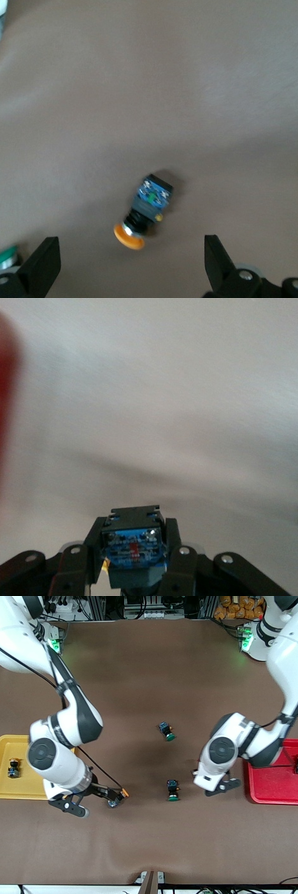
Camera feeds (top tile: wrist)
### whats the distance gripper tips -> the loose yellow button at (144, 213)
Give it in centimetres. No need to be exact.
11 centimetres

